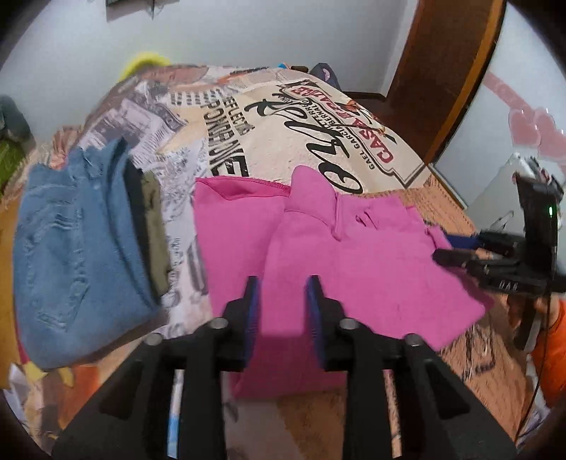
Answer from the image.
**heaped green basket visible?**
no

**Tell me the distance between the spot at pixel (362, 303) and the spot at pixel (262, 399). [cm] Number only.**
9.6

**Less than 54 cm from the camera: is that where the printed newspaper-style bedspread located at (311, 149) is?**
yes

